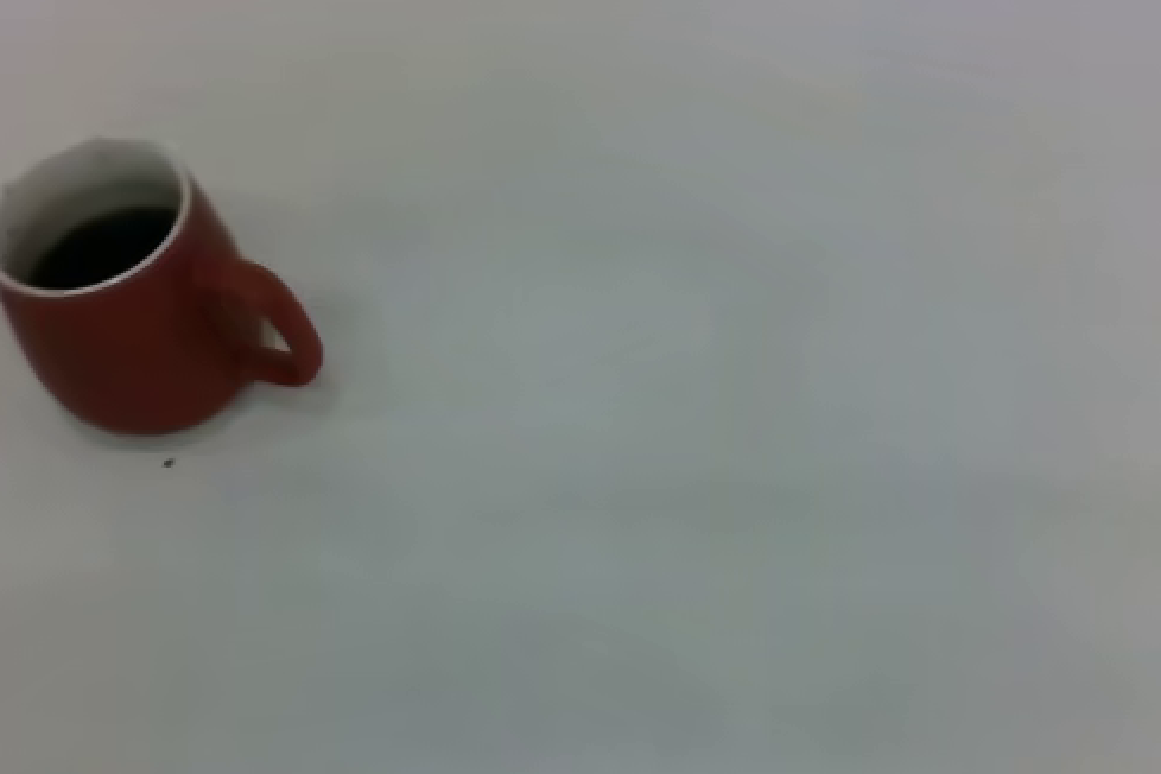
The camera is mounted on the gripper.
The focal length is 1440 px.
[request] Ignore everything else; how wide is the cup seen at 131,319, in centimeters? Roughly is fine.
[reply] My estimate is 9 cm.
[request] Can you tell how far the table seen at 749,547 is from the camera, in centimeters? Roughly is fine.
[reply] Looks like 55 cm.
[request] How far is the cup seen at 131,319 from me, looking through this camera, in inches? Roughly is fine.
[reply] Roughly 21 in.
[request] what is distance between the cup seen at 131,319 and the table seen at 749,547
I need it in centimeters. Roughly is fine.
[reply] They're about 24 cm apart.
